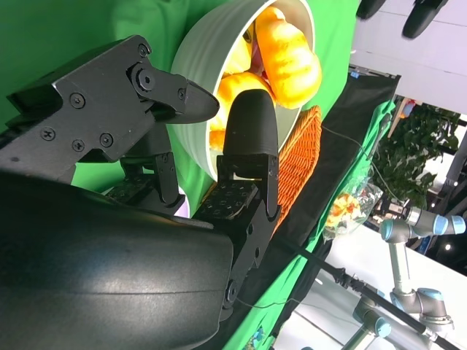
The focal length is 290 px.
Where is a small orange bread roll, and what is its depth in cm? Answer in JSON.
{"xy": [292, 67], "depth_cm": 25.3}
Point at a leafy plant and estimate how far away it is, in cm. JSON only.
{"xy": [419, 138], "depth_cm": 365.6}
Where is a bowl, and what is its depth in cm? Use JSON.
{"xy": [201, 57], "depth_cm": 23.2}
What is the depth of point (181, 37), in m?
0.27
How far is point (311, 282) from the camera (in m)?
1.26
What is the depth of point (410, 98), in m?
2.39
